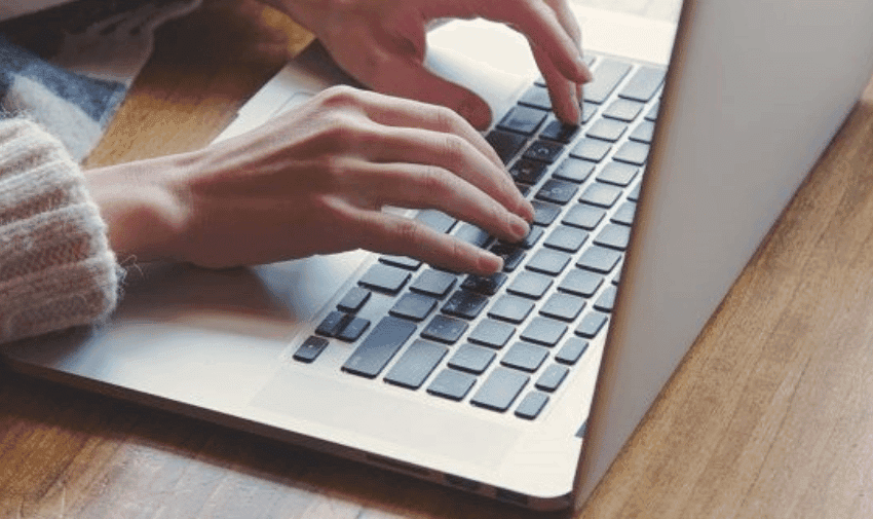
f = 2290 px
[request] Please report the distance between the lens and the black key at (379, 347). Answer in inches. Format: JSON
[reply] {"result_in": 41.2}
